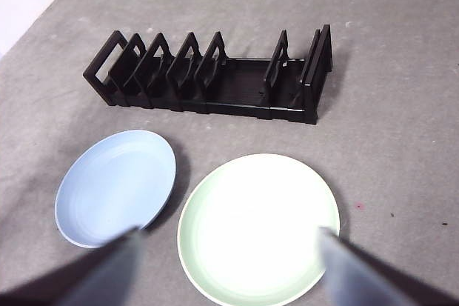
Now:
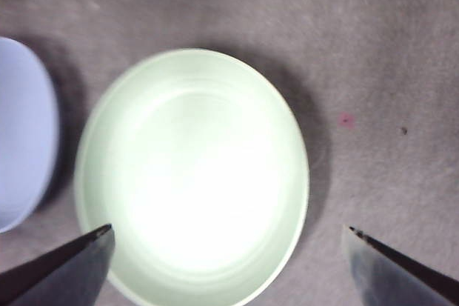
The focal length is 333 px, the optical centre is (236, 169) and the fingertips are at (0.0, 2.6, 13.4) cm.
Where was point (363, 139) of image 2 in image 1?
[369, 217]
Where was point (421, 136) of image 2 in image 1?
[401, 219]
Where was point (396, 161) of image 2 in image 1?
[388, 230]
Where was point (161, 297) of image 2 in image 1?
[214, 294]
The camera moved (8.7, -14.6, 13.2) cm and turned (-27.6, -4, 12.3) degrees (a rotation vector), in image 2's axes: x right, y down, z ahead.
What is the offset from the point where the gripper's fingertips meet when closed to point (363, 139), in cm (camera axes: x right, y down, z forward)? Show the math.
Match in image 1: (369, 217)
Lens distortion: small
Corrected for the turn = (369, 217) rotated by (27.6, 4, -12.3) degrees = (397, 15)
Parallax in y = 15 - 139 = -124 px
Pixels from centre = 15 - 169 = -154 px
Depth = (focal length × move down - pixels from centre × move ahead) / parallax = (333 × (-14.6) - (-154) × 13.2) / (-124) = (-4861.8 - (-2032.8)) / (-124) = -2829 / (-124) = 22.8 cm
Right of the camera = (x - centre x) × depth / focal length = (363 - 236) × 22.8 / 333 = 8.7 cm
Down from the camera = (y - centre y) × depth / focal length = (139 - 169) × 22.8 / 333 = -2.1 cm
Offset = (right, down, depth) - fingertips = (8.7, -2.1, 22.8) - (0.0, 2.6, 13.4) = (8.7, -4.7, 9.4) cm
Between the fingers? no
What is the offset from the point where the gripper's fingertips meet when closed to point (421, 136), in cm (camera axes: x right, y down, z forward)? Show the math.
Match in image 1: (401, 219)
Lens distortion: small
Corrected for the turn = (401, 219) rotated by (27.6, 4, -12.3) degrees = (434, 9)
Parallax in y = 9 - 136 = -127 px
Pixels from centre = 9 - 169 = -160 px
Depth = (focal length × move down - pixels from centre × move ahead) / parallax = (333 × (-14.6) - (-160) × 13.2) / (-127) = (-4861.8 - (-2112)) / (-127) = -2749.8 / (-127) = 21.7 cm
Right of the camera = (x - centre x) × depth / focal length = (421 - 236) × 21.7 / 333 = 12.1 cm
Down from the camera = (y - centre y) × depth / focal length = (136 - 169) × 21.7 / 333 = -2.2 cm
Offset = (right, down, depth) - fingertips = (12.1, -2.2, 21.7) - (0.0, 2.6, 13.4) = (12.1, -4.8, 8.3) cm
Between the fingers? no
